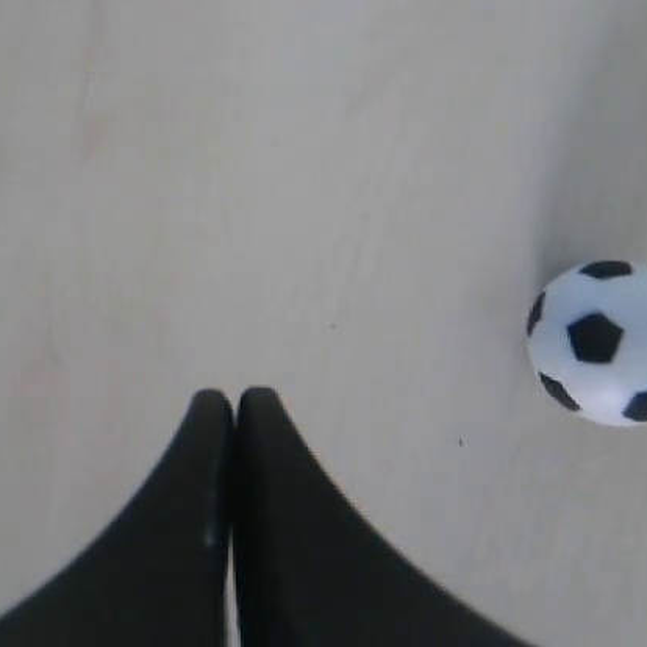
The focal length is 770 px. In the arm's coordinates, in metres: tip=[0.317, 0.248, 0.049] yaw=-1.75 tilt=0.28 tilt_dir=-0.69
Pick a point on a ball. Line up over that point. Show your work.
Ball: pixel (614, 343)
Going straight down, the gripper lands at: (202, 351)
Gap right in the picture ≈ 0.080 m
Gap up in the picture ≈ 0.008 m
Picture right, in the arm's axes = (cos(yaw), sin(yaw)) = (cos(-1.75), sin(-1.75)) = (-0.178, -0.984)
Picture up, in the arm's axes = (-sin(yaw), cos(yaw)) = (0.984, -0.178)
Move = gap right * picture right + gap up * picture up = 0.080 * (-0.178, -0.984) + 0.008 * (0.984, -0.178) = (-0.006, -0.080) m
Goal = tip + move = (0.317, 0.248) + (-0.006, -0.080) = (0.311, 0.168) m
Length of the move = sqrt((-0.006)^2 + (-0.080)^2) = 0.080 m
Lined up to begin with (within 0.02 m)? 0.080 >= 0.02, so no
